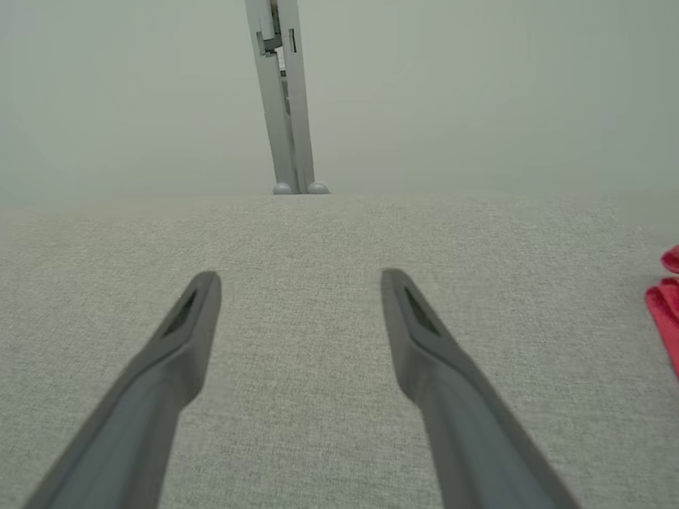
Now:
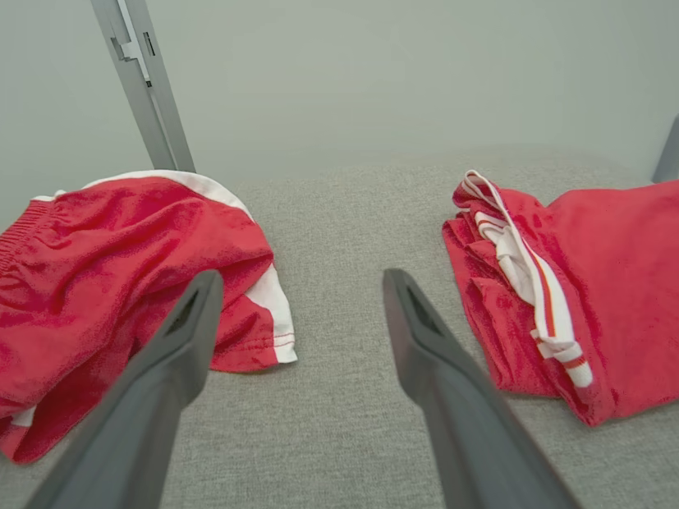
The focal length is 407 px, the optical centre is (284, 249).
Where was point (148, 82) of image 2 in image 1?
[282, 72]
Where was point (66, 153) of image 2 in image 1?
[193, 140]
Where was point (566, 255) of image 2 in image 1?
out of view
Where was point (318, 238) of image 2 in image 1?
[488, 280]
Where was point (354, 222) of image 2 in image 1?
[529, 267]
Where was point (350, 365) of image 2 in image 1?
[547, 450]
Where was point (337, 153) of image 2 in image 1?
[468, 172]
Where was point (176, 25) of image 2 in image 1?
[322, 24]
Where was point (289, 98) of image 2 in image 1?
[427, 107]
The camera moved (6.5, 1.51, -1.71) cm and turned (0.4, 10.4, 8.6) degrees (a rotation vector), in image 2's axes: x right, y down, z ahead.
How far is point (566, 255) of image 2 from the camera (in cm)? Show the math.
In image 1: out of view, so can't triangulate
Estimated depth ≈ 23.3 cm
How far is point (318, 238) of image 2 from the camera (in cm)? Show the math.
In image 1: (488, 280)
Lens distortion: small
Corrected for the turn = (488, 280) rotated by (-0.4, -10.4, -8.6) degrees = (405, 257)
Shift in x = 405 - 318 = 87 px
Pixels from centre = 405 - 284 = 121 px
Depth = (focal length * move right - pixels from centre * move ahead) / shift = (407 * 6.5 - 121 * (-1.71)) / 87 = (2645.5 - (-206.91)) / 87 = 2852.41 / 87 = 32.8 cm
